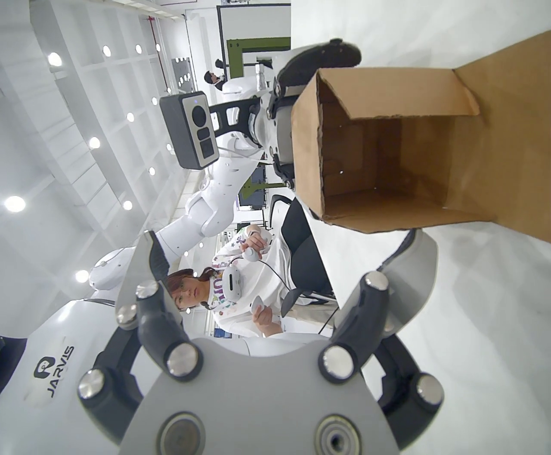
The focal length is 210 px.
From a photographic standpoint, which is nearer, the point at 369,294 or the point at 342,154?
the point at 369,294

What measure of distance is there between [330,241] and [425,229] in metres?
0.218

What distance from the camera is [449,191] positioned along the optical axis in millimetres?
117

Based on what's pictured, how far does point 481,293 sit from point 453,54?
5.34 inches

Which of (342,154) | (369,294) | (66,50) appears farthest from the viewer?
(66,50)

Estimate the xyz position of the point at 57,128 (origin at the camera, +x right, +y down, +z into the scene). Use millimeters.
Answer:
(-3899, -1531, 3369)

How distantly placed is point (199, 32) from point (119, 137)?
133.03 inches

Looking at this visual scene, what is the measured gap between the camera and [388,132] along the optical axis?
157 millimetres

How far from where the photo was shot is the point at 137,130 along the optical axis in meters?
4.947

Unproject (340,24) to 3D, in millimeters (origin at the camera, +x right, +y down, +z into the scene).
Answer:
(79, -218, 224)

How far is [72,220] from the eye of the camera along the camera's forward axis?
3652 millimetres

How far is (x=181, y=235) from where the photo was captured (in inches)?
20.24

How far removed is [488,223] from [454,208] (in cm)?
1.9

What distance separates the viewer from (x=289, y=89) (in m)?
0.155

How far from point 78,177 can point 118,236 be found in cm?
142.0

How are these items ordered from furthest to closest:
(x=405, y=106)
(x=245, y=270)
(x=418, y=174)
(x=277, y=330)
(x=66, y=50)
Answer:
(x=66, y=50) > (x=245, y=270) > (x=277, y=330) > (x=418, y=174) > (x=405, y=106)

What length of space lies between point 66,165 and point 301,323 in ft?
16.074

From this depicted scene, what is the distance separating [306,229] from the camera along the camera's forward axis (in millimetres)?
810

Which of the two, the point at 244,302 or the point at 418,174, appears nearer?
the point at 418,174

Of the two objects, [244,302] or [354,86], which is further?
[244,302]

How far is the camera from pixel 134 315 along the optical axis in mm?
75

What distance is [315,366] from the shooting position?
0.182 feet

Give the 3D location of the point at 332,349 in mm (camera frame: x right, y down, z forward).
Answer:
(17, 39, 56)
